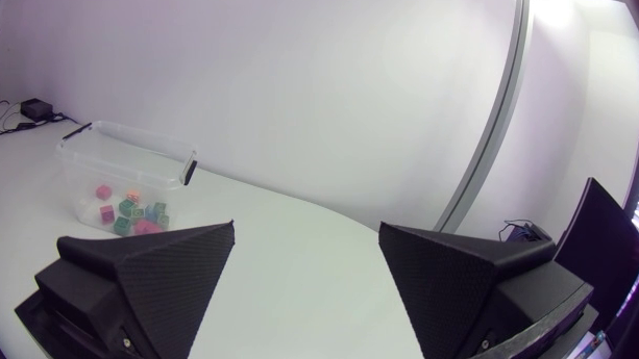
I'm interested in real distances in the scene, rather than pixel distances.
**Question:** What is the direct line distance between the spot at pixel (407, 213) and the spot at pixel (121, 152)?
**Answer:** 97.3 cm

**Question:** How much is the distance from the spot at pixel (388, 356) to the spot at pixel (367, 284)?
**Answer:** 20.4 cm

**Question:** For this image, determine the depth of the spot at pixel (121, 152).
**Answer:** 40.4 cm

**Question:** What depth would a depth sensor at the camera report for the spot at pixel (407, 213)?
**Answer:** 90.7 cm

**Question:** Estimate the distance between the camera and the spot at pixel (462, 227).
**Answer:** 96.8 cm

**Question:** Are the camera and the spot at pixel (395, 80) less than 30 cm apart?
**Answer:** no

